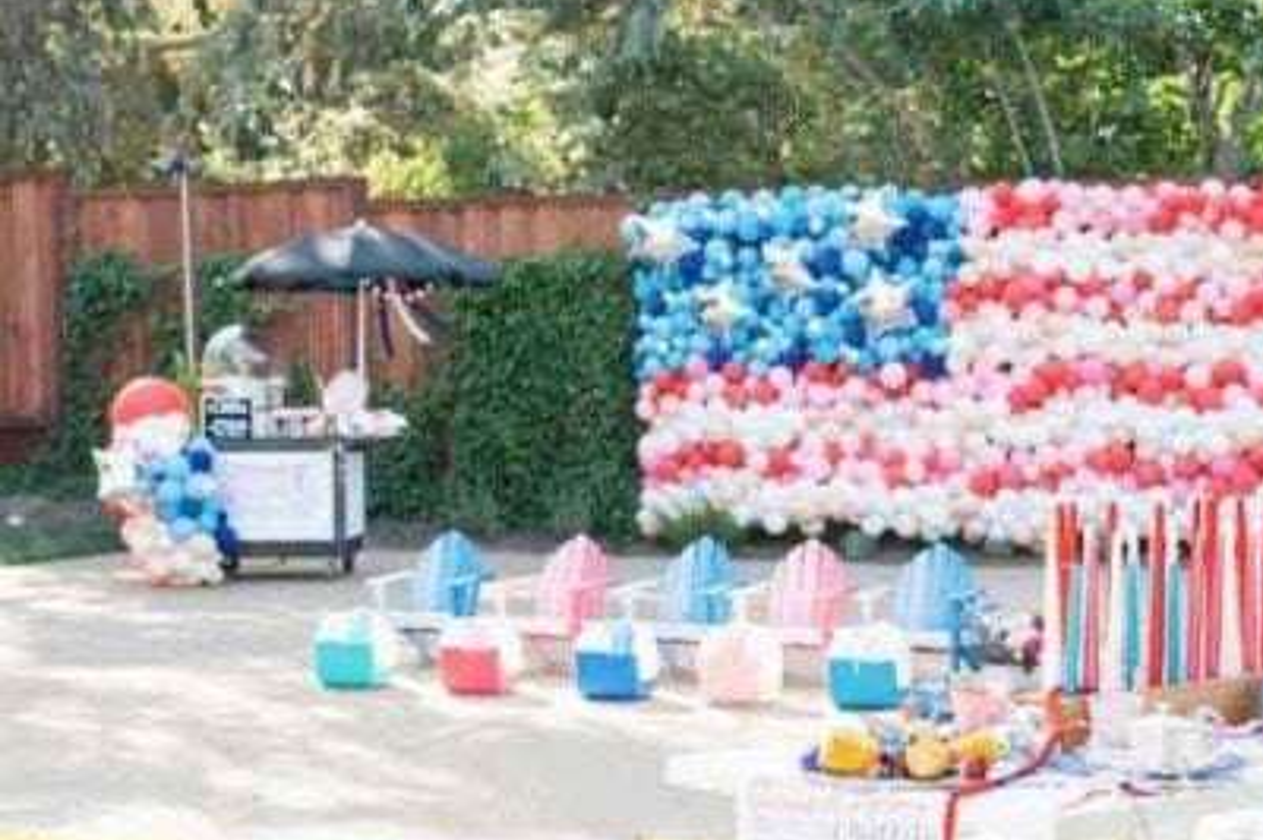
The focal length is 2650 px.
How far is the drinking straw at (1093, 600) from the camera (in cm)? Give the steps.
Edges: (1096, 528), (1093, 694)
Actual size ≈ 30.7 cm
Apparent size = √((1096 − 1093)² + (694 − 528)²) = 166 px
Distance = focal length × actual size / apparent size = 2650 × 30.7 / 166 = 490.1 cm
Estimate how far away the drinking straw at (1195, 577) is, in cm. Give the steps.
Edges: (1198, 493), (1198, 684)
Actual size ≈ 35.9 cm
Apparent size = 684 − 493 = 191 px
Distance = focal length × actual size / apparent size = 2650 × 35.9 / 191 = 498.1 cm
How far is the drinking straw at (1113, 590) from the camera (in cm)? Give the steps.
Edges: (1114, 506), (1112, 697)
Actual size ≈ 35.1 cm
Apparent size = √((1114 − 1112)² + (697 − 506)²) = 191 px
Distance = focal length × actual size / apparent size = 2650 × 35.1 / 191 = 487.0 cm
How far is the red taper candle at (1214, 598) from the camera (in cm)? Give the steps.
Edges: (1215, 498), (1214, 677)
Actual size ≈ 34.0 cm
Apparent size = √((1215 − 1214)² + (677 − 498)²) = 179 px
Distance = focal length × actual size / apparent size = 2650 × 34.0 / 179 = 503.4 cm
